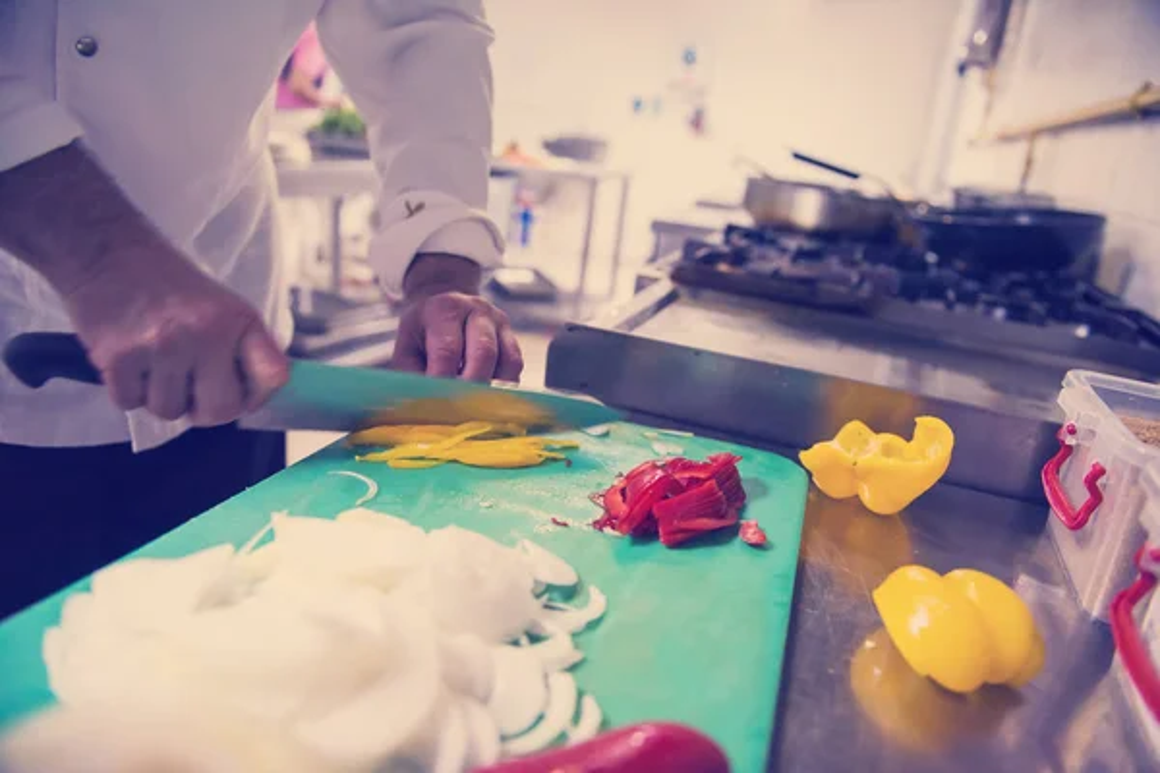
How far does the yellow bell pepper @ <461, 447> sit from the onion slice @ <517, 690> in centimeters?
around 25.1 cm
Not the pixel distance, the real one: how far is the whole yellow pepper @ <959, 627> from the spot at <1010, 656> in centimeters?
around 2.8 cm
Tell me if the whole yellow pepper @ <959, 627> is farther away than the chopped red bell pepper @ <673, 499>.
nope
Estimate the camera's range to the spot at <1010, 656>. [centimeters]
around 50.6 cm
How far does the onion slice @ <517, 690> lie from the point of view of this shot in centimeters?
around 47.8 cm
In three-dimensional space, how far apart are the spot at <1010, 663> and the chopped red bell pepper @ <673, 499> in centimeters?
around 20.0 cm
